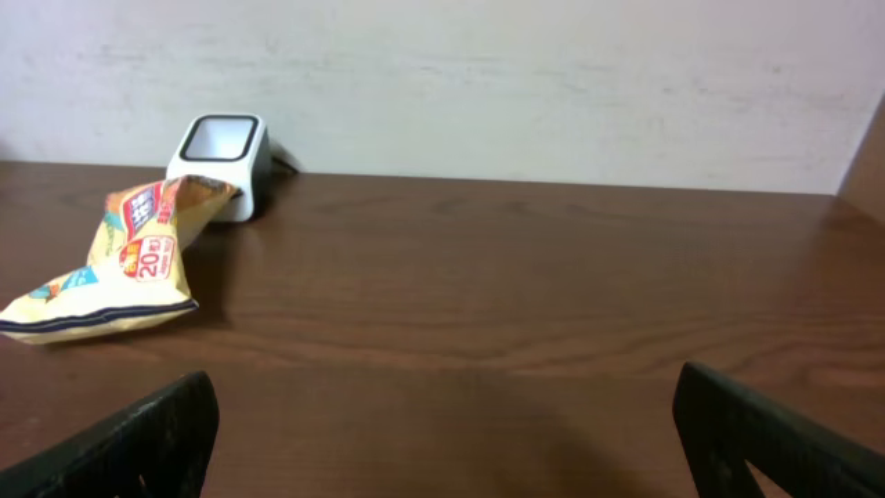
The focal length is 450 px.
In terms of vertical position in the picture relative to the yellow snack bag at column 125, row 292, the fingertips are further down.
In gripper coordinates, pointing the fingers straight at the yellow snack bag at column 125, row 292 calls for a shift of 8.4 in to the left and 3.2 in down.
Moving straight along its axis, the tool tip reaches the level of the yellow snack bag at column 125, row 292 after 7.4 in.
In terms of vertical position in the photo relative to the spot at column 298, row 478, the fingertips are further up.
